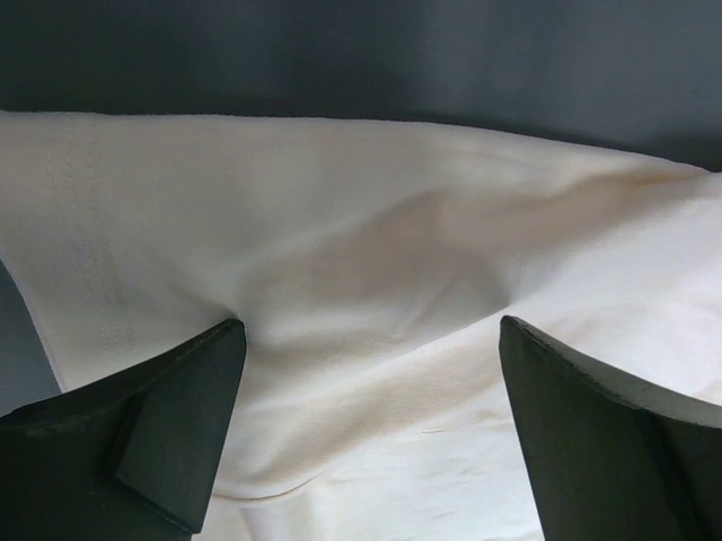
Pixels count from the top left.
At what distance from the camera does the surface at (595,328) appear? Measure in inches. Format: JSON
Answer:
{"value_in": 7.4}
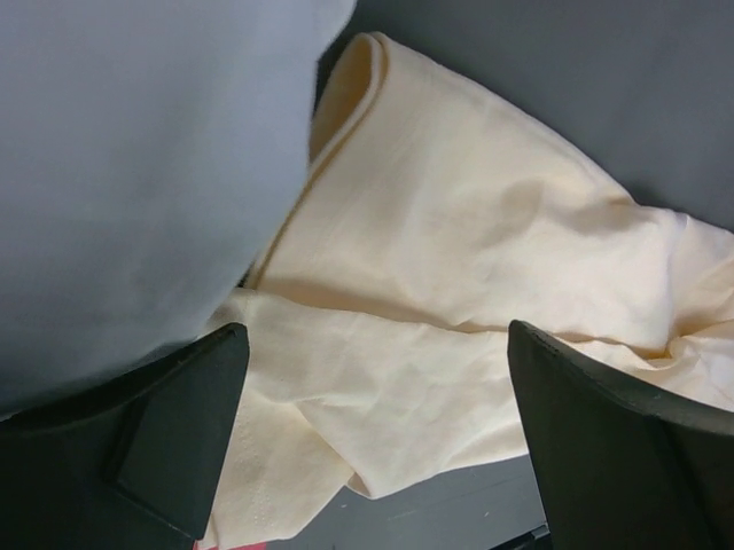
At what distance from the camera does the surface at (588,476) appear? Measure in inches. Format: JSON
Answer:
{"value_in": 3.6}
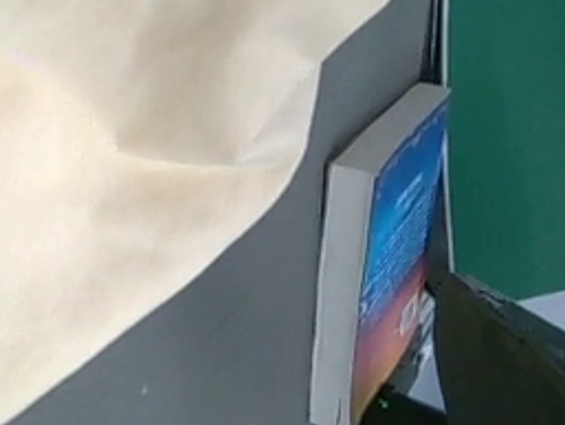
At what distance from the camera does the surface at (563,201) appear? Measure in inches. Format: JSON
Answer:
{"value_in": 26.8}
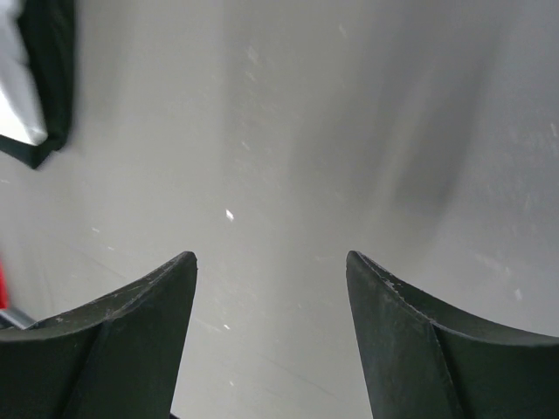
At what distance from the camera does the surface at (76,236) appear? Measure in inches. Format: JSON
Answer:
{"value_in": 12.9}
